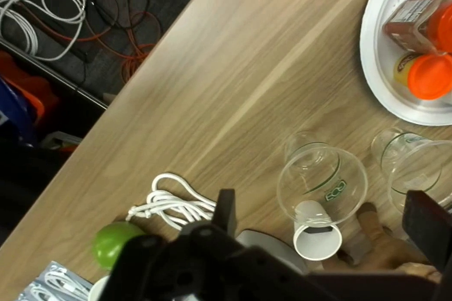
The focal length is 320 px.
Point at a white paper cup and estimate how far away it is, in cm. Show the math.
Pixel: (318, 244)
Endpoints: (294, 209), (330, 257)
Span in pixels = sqrt((330 - 294)**2 + (257 - 209)**2) = 60 px
Actual span ~ 7.9 cm
Depth = focal length * actual span / span in pixels = 320 * 7.9 / 60 = 42.1 cm
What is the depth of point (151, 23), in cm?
134.5
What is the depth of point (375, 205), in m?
0.474
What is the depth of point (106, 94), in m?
1.466
